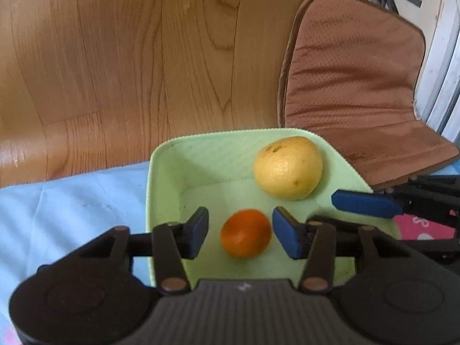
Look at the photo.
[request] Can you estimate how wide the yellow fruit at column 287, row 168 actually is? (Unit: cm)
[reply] The yellow fruit at column 287, row 168: about 6.2 cm.
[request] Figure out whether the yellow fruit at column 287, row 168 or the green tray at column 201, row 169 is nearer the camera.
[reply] The yellow fruit, by the look of it.
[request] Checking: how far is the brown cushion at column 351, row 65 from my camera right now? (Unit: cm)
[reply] I'd say 33.0 cm.
